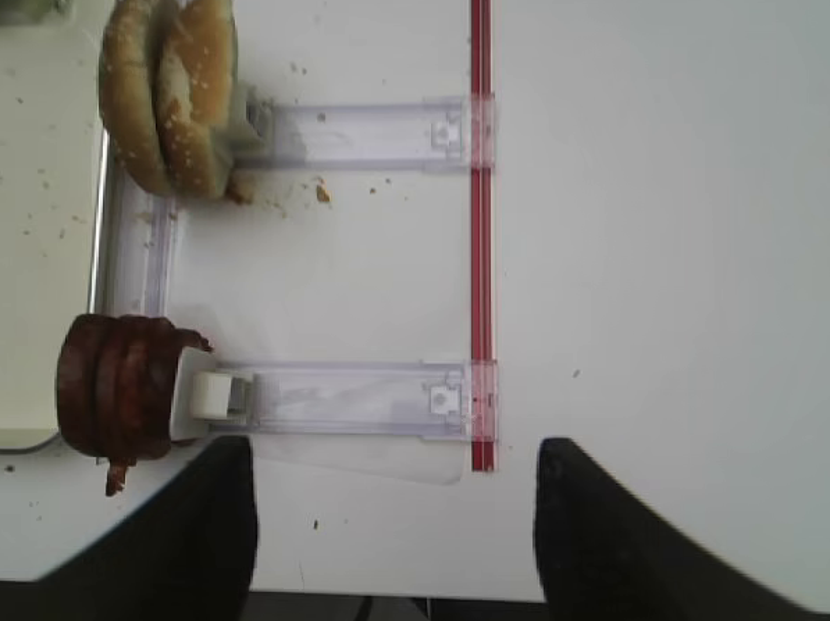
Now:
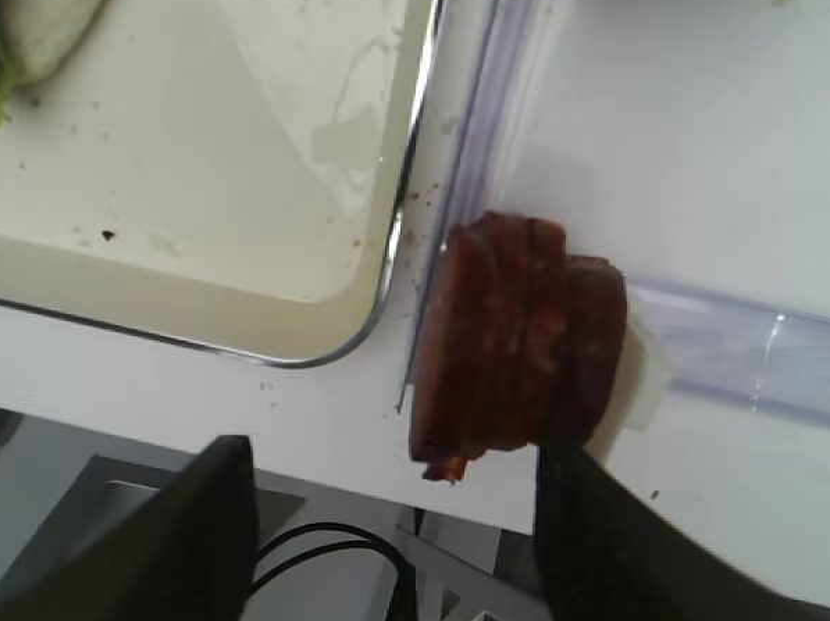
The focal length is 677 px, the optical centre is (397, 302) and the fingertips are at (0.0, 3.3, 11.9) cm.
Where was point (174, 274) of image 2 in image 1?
out of view
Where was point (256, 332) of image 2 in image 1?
[7, 441]
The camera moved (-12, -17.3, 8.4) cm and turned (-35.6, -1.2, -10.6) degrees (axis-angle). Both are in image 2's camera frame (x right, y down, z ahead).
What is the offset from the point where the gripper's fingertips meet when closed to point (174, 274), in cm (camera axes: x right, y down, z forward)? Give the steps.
Match in image 1: out of view, so can't triangulate
Depth by eye ≈ 21.8 cm
Right of the camera = (x - centre x) × depth / focal length = (174 - 397) × 21.8 / 677 = -7.2 cm
Down from the camera = (y - centre y) × depth / focal length = (274 - 302) × 21.8 / 677 = -0.9 cm
From the fingertips = (right, down, depth) - fingertips = (-7.2, -0.9, 21.8) - (0.0, 3.3, 11.9) = (-7.2, -4.2, 9.9) cm
Between the fingers? no
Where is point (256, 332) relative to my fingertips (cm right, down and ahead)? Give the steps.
Match in image 1: (7, 441)
Lens distortion: small
Without the rotation = (7, 441) rotated by (35.6, 1.2, 10.6) degrees = (7, -81)
Shift in y = -81 - 332 = -413 px
Pixels from centre = -81 - 302 = -383 px
Depth = (focal length × move down - pixels from centre × move ahead) / shift = (677 × (-17.3) - (-383) × 8.4) / (-413) = (-11712.1 - (-3217.2)) / (-413) = -8494.9 / (-413) = 20.6 cm
Right of the camera = (x - centre x) × depth / focal length = (256 - 397) × 20.6 / 677 = -4.3 cm
Down from the camera = (y - centre y) × depth / focal length = (332 - 302) × 20.6 / 677 = 0.9 cm
From the fingertips = (right, down, depth) - fingertips = (-4.3, 0.9, 20.6) - (0.0, 3.3, 11.9) = (-4.3, -2.4, 8.7) cm
Between the fingers? no
